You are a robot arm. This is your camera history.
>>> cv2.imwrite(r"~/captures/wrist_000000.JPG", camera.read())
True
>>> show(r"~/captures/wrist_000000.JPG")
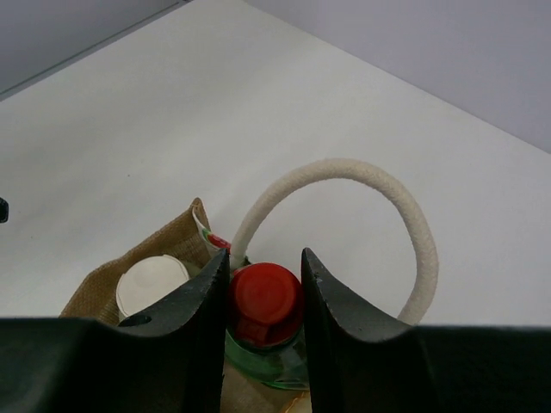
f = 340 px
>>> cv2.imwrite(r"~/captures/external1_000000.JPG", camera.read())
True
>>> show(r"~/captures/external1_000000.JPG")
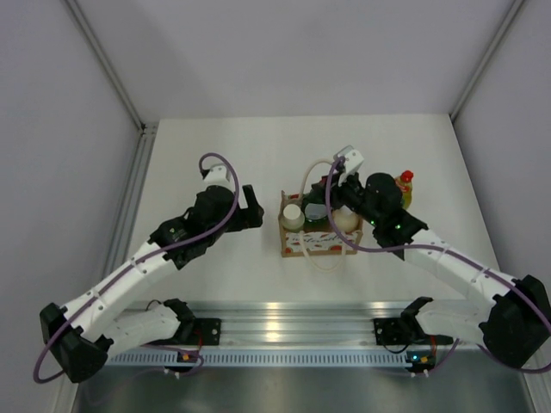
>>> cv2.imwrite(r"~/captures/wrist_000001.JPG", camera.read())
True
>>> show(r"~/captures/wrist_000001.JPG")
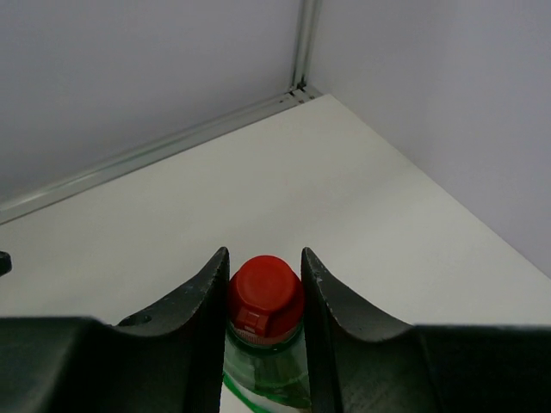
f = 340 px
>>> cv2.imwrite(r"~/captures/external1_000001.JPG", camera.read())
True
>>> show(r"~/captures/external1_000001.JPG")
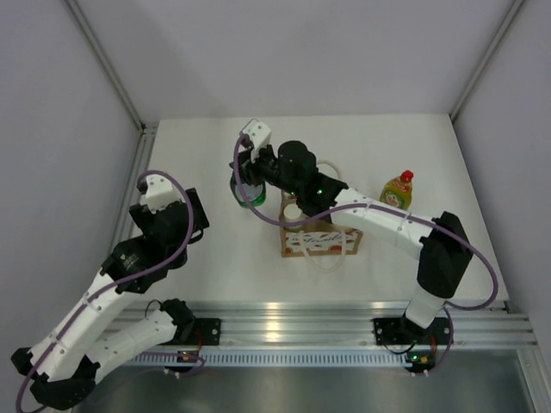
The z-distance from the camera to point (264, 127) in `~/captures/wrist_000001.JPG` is 63.9 centimeters.
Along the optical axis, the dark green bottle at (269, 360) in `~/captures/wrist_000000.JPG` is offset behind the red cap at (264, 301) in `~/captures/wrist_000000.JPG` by 2.2 centimeters.
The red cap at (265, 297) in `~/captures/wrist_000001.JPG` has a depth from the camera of 11.6 centimeters.
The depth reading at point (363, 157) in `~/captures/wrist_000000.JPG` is 47.5 centimeters.
